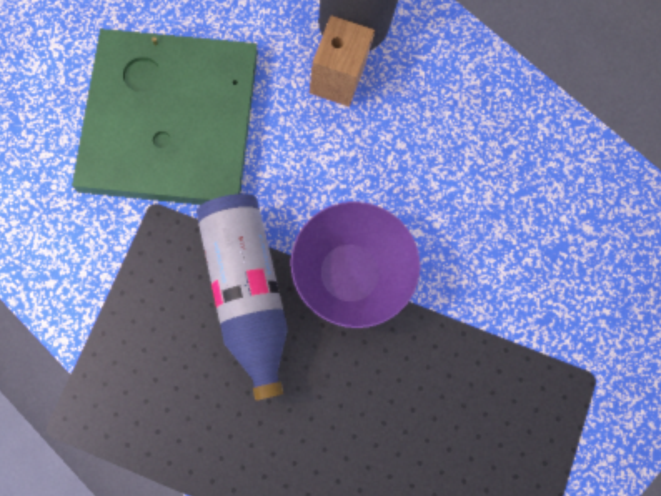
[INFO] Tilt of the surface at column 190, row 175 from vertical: 90°
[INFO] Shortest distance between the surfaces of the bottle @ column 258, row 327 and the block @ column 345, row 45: 16 cm
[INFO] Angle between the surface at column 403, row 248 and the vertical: 30°
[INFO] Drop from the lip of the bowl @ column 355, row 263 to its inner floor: 5 cm
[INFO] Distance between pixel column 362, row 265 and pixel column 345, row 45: 24 cm
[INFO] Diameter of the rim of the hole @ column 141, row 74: 4 cm
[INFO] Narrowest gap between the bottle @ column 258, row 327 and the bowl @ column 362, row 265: 2 cm
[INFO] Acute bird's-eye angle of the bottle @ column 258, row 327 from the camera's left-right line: 76°
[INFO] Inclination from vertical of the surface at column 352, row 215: 31°
